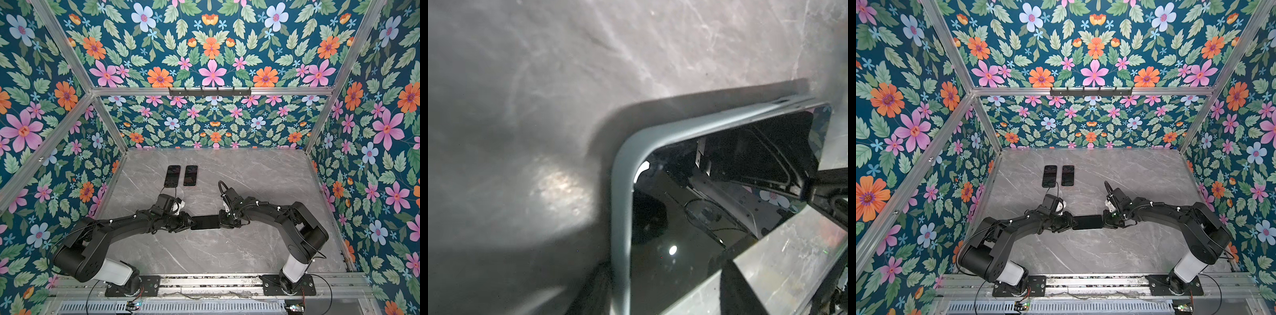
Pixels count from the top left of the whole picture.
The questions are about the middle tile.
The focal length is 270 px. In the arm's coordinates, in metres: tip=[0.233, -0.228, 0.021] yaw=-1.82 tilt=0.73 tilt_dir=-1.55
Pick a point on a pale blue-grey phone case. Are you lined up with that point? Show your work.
Pale blue-grey phone case: at (623, 197)
Going straight down, the gripper lands at: (655, 269)
Offset right in the picture ≈ -0.011 m
Offset up in the picture ≈ 0.031 m
Picture right, in the arm's axes = (cos(yaw), sin(yaw)) = (cos(-1.82), sin(-1.82)) = (-0.247, -0.969)
Picture up, in the arm's axes = (-sin(yaw), cos(yaw)) = (0.969, -0.247)
Move = offset right × picture right + offset up × picture up = -0.011 × (-0.247, -0.969) + 0.031 × (0.969, -0.247) = (0.033, 0.003) m
New position = tip + move = (0.233, -0.228) + (0.033, 0.003) = (0.266, -0.225) m
Distance to move = √(0.033² + 0.003²) = 0.033 m
Lined up (within 0.02 m)? 0.033 ≥ 0.02, so no
